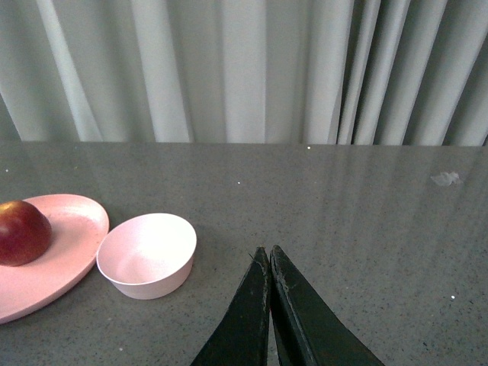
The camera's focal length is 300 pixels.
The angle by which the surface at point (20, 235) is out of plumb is 20 deg.
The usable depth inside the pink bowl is 3.8 centimeters.
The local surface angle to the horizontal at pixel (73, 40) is 87 deg.
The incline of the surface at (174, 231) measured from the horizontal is 65 deg.
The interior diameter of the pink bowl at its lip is 11.5 centimeters.
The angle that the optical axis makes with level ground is 32 deg.
